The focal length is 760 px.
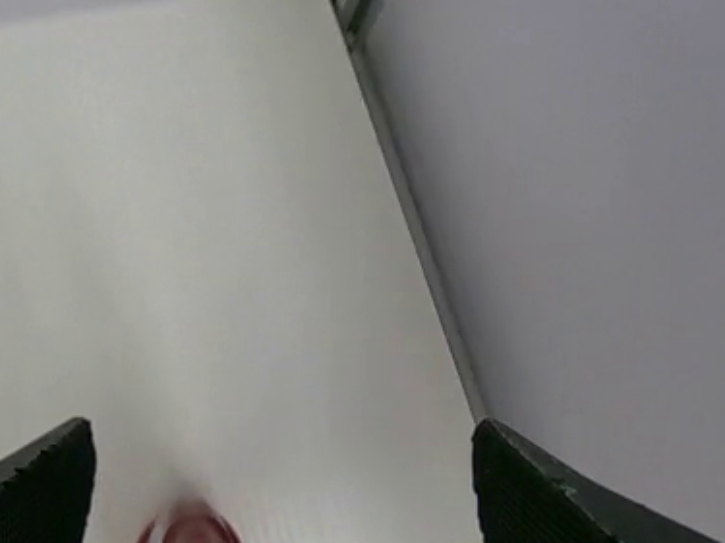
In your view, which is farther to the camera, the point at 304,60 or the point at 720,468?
the point at 304,60

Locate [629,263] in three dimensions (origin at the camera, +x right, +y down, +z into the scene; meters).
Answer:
(0.109, -0.003, 0.321)

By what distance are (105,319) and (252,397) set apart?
0.09 metres

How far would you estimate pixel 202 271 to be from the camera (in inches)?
15.95

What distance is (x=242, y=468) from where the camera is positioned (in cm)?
38.1

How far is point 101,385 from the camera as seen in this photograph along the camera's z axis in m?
0.37

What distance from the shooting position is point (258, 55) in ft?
1.48

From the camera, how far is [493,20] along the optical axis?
14.67 inches

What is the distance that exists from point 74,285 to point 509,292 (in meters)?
0.23

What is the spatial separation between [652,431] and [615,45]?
0.16 m

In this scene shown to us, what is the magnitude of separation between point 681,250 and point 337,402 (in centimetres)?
19.0

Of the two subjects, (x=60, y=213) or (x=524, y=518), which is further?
(x=60, y=213)

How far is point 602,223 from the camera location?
0.33m

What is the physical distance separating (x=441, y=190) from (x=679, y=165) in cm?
18.6

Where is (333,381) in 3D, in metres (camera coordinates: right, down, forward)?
(-0.016, 0.060, 0.407)

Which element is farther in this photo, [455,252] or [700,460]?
[455,252]

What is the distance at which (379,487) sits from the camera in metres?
0.40

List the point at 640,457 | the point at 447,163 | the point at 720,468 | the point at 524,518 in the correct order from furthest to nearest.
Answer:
the point at 447,163 → the point at 640,457 → the point at 720,468 → the point at 524,518

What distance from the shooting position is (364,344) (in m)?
0.42

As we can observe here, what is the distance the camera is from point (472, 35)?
39.3cm

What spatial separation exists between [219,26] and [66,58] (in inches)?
3.54

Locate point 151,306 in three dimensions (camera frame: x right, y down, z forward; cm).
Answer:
(-11.1, 1.8, 39.3)

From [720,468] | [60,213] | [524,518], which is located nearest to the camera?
[524,518]
